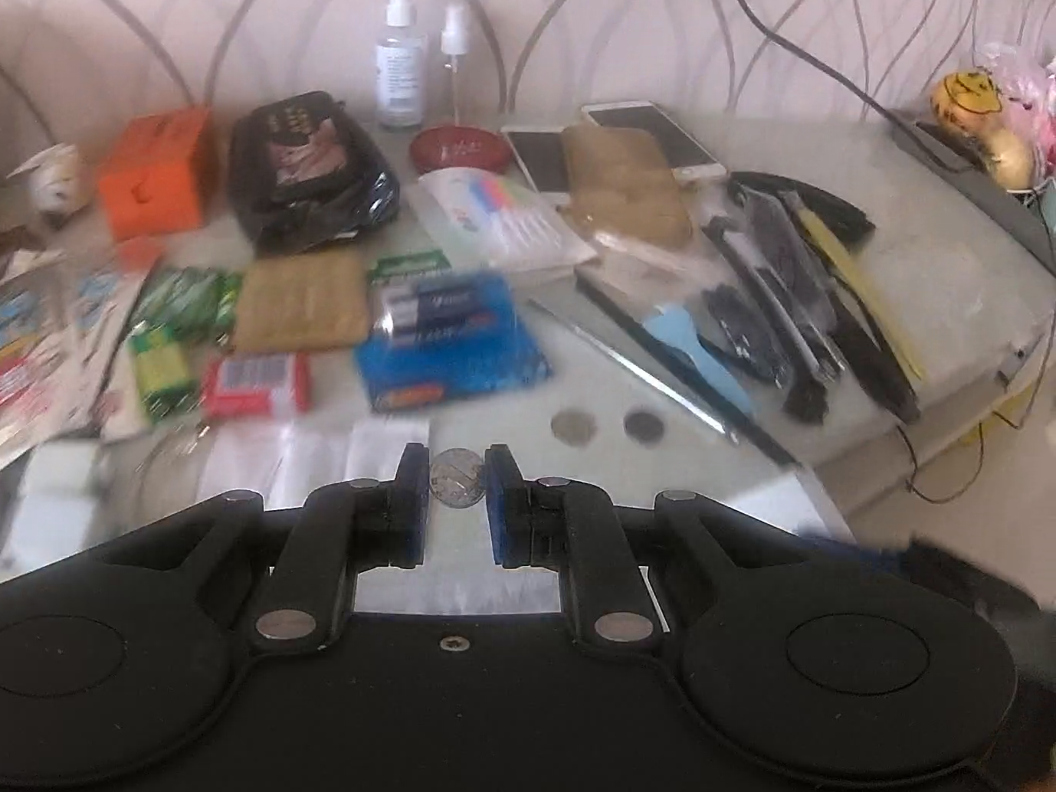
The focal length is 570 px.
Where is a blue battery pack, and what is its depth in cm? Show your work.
Location: (451, 343)
Edges: (353, 355), (522, 319)
Apparent size = sqrt((522 - 353)^2 + (355 - 319)^2) = 173 px
Real size: about 8.0 cm
Depth = focal length * real size / apparent size = 570 * 8.0 / 173 = 26.4 cm
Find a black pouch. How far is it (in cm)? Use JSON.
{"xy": [313, 171], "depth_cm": 33.7}
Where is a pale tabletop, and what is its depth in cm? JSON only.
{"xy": [688, 461], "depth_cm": 22.7}
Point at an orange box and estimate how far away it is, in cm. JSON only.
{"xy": [158, 182], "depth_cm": 31.8}
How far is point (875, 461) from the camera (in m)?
0.389
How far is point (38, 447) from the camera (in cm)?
19.6
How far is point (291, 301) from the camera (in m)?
0.272
